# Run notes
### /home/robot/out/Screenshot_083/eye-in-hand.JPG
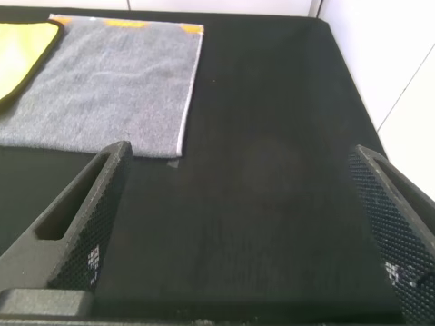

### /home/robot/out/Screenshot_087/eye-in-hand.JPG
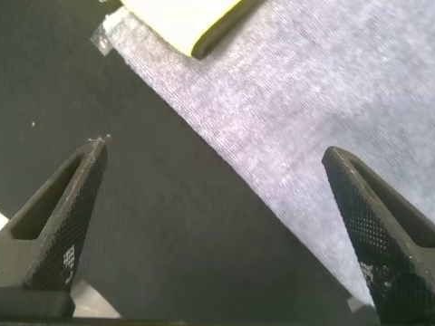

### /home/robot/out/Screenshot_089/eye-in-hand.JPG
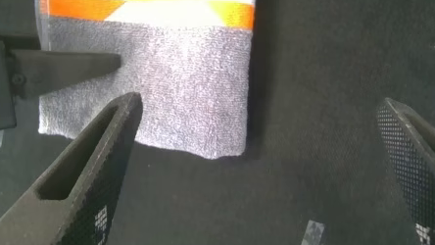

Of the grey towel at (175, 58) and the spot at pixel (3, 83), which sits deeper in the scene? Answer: grey towel at (175, 58)
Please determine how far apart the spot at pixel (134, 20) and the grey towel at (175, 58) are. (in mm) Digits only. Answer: 43
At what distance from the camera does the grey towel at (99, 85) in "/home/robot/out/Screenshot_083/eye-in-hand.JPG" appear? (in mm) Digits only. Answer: 471
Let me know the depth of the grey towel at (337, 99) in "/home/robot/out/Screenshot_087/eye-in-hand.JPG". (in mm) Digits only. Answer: 238
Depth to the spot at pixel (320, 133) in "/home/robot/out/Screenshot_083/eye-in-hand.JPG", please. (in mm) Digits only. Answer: 428
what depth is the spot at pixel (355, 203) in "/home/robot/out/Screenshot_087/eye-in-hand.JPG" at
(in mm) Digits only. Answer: 104
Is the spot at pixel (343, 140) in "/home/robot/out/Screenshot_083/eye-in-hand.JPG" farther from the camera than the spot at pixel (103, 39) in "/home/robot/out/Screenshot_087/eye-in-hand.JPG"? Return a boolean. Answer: True
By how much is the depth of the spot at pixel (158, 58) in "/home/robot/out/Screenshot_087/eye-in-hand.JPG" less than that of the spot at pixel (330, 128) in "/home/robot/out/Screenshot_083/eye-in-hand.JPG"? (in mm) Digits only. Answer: 210
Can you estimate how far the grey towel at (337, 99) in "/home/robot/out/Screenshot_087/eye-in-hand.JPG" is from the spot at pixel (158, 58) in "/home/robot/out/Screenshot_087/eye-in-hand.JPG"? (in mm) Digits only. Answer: 142
